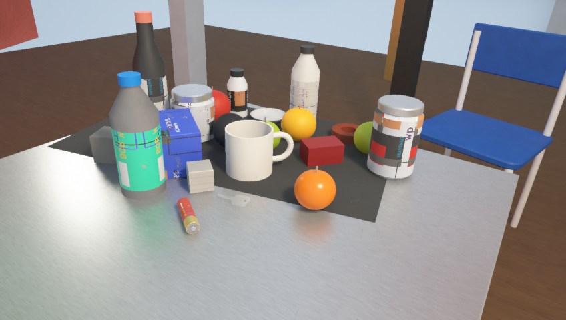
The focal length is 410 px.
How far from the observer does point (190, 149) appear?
654 millimetres

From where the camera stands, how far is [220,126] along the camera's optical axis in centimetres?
73.9

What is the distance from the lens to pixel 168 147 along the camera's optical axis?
639mm

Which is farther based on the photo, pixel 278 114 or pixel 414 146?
pixel 278 114

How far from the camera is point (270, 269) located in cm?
48.7

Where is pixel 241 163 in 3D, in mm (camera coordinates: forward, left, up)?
(655, 66, -6)

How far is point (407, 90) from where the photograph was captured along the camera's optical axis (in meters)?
2.195

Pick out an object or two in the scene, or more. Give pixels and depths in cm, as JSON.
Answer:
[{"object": "block", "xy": [199, 176], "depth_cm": 61.9}, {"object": "battery", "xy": [187, 215], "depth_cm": 54.7}, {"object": "key", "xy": [237, 199], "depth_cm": 61.4}]

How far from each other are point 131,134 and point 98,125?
0.344 metres

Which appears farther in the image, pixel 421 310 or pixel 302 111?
pixel 302 111

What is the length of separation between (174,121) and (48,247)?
270 millimetres

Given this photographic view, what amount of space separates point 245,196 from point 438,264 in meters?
0.285

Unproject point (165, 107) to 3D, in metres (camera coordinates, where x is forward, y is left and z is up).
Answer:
(0.807, 0.233, 0.104)

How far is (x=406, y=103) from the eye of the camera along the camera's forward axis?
2.158 feet

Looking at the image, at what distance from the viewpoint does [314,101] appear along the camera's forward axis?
0.874 metres

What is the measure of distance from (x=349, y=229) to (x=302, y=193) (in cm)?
8.2

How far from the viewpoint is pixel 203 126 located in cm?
77.0

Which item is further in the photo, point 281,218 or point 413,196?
point 413,196
